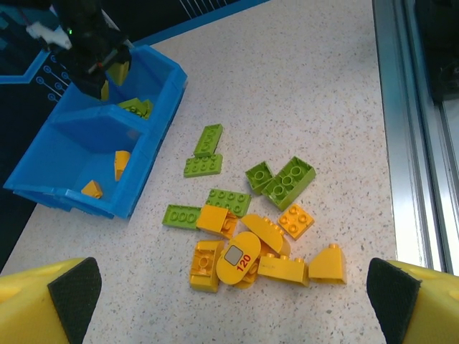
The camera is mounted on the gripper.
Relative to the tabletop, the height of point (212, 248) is 2 cm.
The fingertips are 23 cm off the tabletop.
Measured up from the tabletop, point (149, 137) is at 4 cm.
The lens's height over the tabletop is 32 cm.
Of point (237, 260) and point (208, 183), point (237, 260) is higher.
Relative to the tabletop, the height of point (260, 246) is 3 cm.
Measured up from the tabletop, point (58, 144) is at 8 cm.
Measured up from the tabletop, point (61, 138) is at 8 cm.
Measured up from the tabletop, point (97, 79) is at 15 cm.
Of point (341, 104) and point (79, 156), point (79, 156) is higher.
